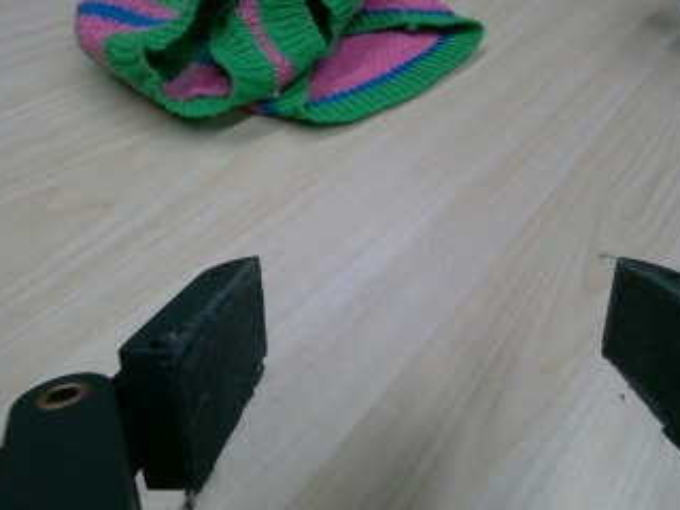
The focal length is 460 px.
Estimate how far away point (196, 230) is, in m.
0.180
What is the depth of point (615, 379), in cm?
16.3
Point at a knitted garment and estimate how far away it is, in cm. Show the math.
Location: (349, 69)
Edge pixels: (98, 61), (462, 61)
Apparent size = 462 - 98 = 364 px
Real size ≈ 18.5 cm
Distance from the camera = focal length * real size / apparent size = 460 * 18.5 / 364 = 23.4 cm
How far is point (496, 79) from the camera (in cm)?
27.0
